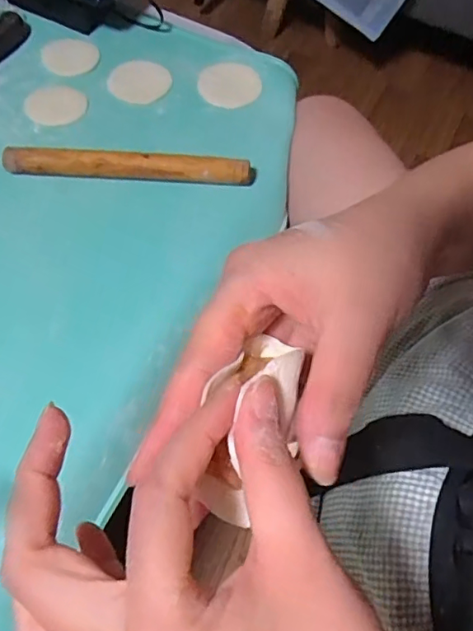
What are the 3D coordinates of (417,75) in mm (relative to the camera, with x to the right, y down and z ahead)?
(449, -596, 1324)

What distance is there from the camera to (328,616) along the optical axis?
5.93 inches

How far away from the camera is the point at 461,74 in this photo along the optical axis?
1261mm

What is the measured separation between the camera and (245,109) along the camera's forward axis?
0.596 metres

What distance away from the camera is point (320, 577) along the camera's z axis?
0.156 metres

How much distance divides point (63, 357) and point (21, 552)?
306 millimetres

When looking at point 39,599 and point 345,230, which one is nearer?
point 39,599

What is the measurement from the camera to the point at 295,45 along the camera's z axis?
144.7 centimetres

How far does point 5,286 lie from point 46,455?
1.149 ft

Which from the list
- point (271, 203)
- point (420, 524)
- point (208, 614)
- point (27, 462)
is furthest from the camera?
point (271, 203)

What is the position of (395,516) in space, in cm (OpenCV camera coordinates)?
(8.2, 10.4, 28.8)

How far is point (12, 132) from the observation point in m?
0.578

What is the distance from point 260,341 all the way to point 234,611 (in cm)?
9.8

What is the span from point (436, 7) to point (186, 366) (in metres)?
1.202

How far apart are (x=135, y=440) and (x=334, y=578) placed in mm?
306

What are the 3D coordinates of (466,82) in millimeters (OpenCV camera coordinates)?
(552, -558, 1279)

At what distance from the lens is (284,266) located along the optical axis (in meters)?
0.200

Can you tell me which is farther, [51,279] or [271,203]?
[271,203]

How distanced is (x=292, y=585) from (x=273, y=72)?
0.579 m

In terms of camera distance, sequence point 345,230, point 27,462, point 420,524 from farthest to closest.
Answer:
1. point 420,524
2. point 345,230
3. point 27,462

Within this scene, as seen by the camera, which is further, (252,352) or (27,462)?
(252,352)

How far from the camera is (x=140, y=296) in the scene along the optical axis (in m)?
0.491

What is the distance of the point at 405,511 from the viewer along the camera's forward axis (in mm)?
286
